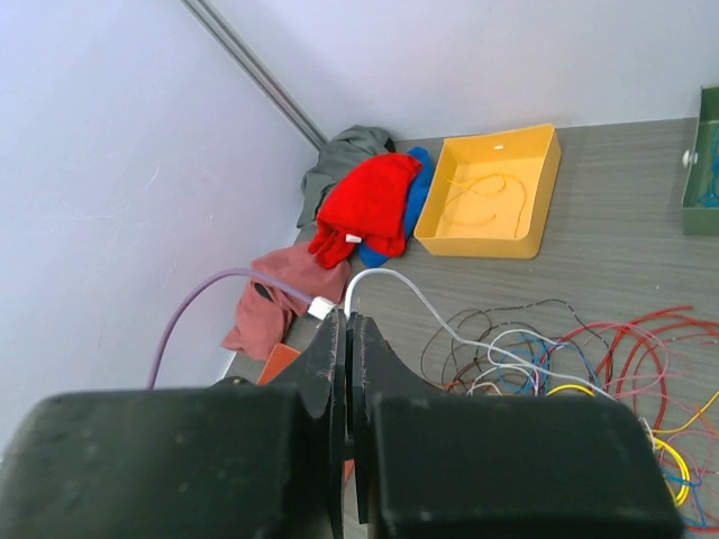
> What depth would a depth sensor at the camera report for the spot at (624, 322)? Answer in a sentence.
From where the picture was taken, the spot at (624, 322) is about 52.2 cm away.
> depth of the spot at (74, 199)
Answer in a sentence.
Looking through the camera, the spot at (74, 199) is about 70.2 cm away.
> Based on this photo, what's the distance between the spot at (49, 92) and the spot at (351, 179)? Answer in a sentence.
Taking depth into account, the spot at (49, 92) and the spot at (351, 179) are 48.7 cm apart.
> Who's closer to the camera, the spot at (351, 179) or the spot at (245, 230)? Answer in a sentence.
From the camera's viewpoint, the closer of the spot at (351, 179) and the spot at (245, 230) is the spot at (351, 179).
> The spot at (5, 235): how much farther than the spot at (328, 495)? Answer in a sentence.
The distance from the camera to the spot at (5, 235) exceeds that to the spot at (328, 495) by 58.1 cm.
> What distance separates the spot at (49, 92) from the camera? Answer in a sentence.
The estimated depth of the spot at (49, 92) from the camera is 66.0 cm.
